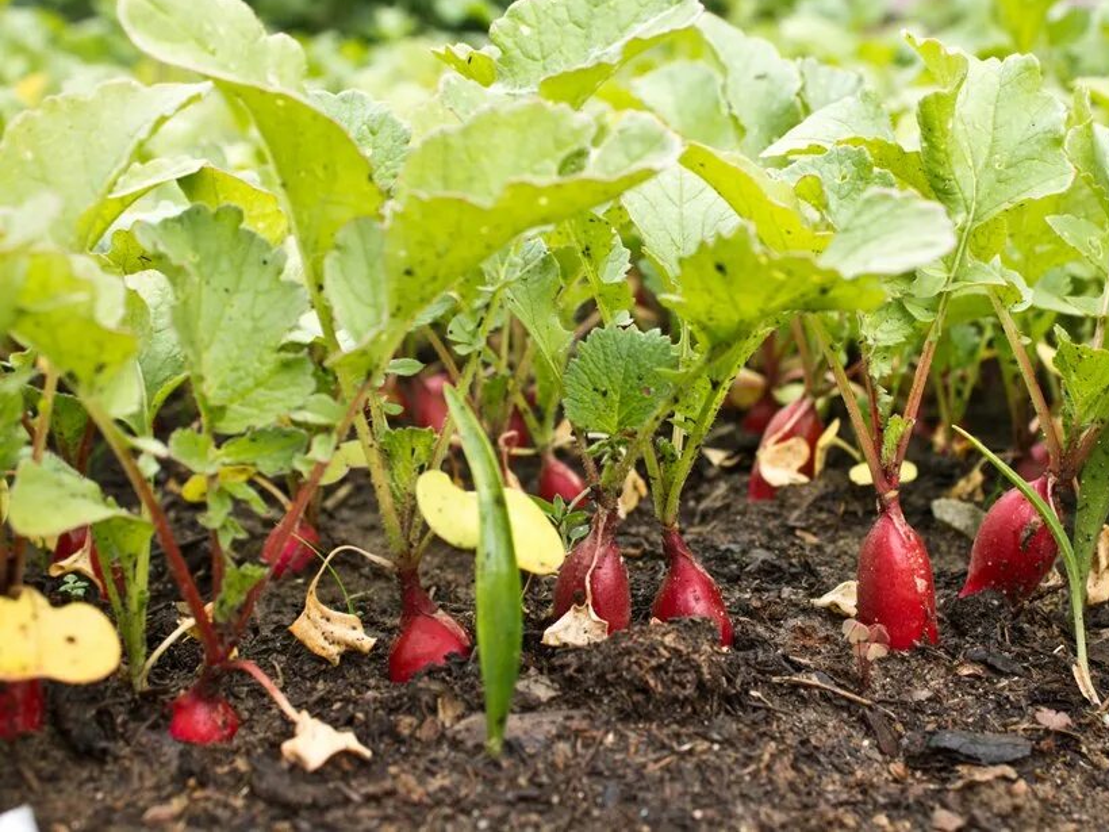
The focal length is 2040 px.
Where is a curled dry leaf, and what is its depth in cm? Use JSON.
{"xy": [332, 621], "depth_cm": 57.0}
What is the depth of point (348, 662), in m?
0.567
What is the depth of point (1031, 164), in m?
0.576
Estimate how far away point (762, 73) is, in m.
0.706
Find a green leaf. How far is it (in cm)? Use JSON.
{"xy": [494, 575], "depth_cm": 50.2}
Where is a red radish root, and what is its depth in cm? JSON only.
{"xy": [897, 582], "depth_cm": 57.5}
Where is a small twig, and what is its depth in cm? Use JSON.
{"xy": [824, 689], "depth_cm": 55.6}
